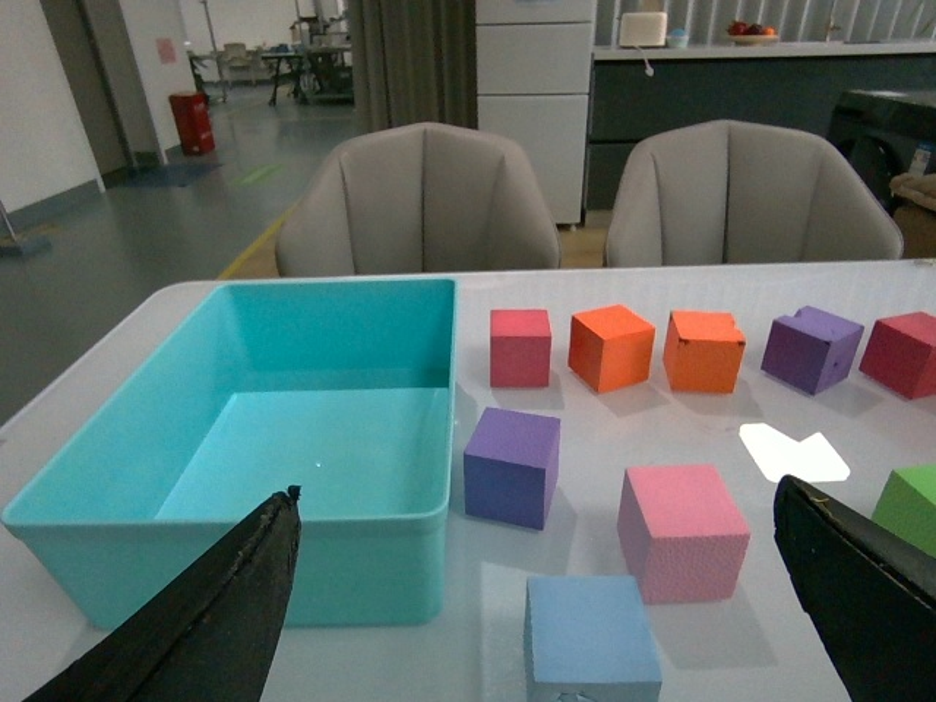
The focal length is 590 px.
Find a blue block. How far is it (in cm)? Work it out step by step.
Pixel: (590, 647)
Edges: (524, 639), (651, 639)
Span in the image = 651 - 524 = 127 px
Actual span: about 6.2 cm
Depth = focal length * actual span / span in the image = 590 * 6.2 / 127 = 28.8 cm
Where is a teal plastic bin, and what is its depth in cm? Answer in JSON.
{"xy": [316, 386], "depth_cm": 60.1}
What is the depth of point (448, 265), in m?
1.056
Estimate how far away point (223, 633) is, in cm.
7.4
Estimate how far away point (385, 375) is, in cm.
61.2
